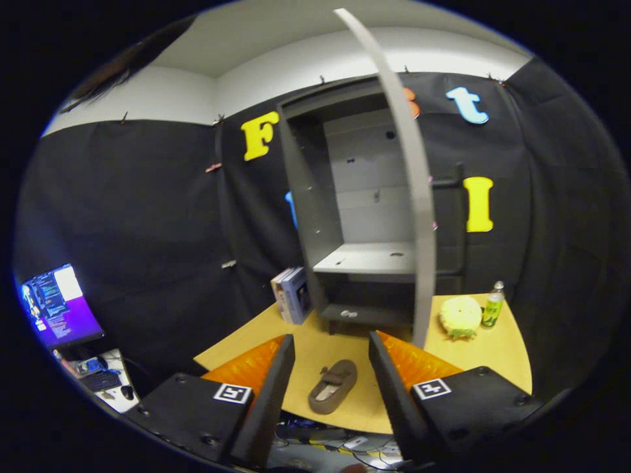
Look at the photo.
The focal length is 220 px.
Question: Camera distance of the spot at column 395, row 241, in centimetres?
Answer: around 81.1 centimetres

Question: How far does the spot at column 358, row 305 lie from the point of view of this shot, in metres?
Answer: around 0.733 metres

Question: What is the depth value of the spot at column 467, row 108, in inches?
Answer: around 25.8 inches

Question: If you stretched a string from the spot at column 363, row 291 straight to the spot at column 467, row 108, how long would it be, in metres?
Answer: around 1.122 metres

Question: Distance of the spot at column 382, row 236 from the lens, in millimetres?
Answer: around 833 millimetres

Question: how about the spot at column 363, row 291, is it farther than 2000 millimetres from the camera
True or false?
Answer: false

